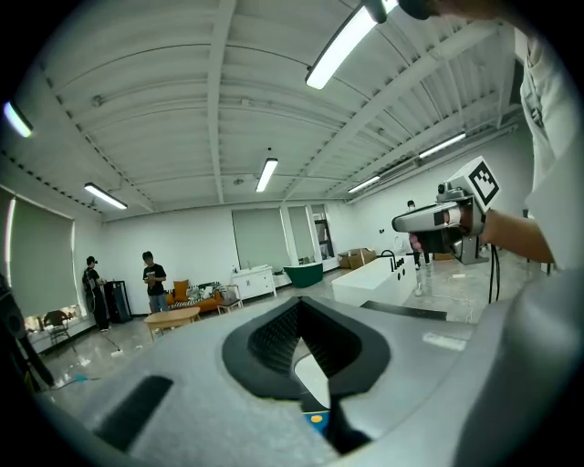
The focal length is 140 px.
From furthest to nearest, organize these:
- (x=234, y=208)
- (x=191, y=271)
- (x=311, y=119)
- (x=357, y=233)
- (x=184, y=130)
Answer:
1. (x=357, y=233)
2. (x=234, y=208)
3. (x=191, y=271)
4. (x=311, y=119)
5. (x=184, y=130)

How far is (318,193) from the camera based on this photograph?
4.925 metres

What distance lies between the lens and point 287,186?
388.9 centimetres

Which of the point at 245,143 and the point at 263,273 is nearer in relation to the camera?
the point at 245,143

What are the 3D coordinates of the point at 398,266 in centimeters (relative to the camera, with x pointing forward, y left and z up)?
(175.3, -152.0, -53.2)

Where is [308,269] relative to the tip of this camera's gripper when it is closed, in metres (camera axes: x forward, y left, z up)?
(3.636, -0.344, -1.015)

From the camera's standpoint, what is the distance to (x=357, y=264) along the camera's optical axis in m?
4.326

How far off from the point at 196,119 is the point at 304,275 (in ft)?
12.683

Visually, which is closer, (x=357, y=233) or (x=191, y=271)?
(x=191, y=271)

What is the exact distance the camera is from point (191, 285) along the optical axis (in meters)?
2.926

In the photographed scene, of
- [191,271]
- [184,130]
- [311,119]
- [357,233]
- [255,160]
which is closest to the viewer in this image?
[184,130]

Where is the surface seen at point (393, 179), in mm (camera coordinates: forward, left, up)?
(3869, -3230, 1728)

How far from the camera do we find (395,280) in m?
1.618

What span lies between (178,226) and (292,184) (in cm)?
333.8

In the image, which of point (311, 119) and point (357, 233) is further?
point (357, 233)

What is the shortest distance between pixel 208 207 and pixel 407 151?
17.552 ft

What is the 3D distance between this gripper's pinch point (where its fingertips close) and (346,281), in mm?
1995

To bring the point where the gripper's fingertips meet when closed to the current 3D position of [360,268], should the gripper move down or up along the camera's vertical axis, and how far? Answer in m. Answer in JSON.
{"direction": "down", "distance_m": 0.622}

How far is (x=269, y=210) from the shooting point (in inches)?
173.32

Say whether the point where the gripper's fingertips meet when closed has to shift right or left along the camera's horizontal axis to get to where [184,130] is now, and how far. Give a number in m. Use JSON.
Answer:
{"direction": "left", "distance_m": 1.472}

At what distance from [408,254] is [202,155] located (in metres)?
6.129

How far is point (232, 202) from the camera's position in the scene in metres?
3.595

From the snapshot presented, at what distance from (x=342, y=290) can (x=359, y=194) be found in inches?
189.26

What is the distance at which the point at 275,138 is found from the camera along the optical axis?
6.401 ft

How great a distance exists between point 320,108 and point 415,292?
3186 millimetres

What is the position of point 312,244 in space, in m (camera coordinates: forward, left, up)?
(4.884, -0.582, -0.491)

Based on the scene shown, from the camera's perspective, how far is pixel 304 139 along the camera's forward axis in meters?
2.098
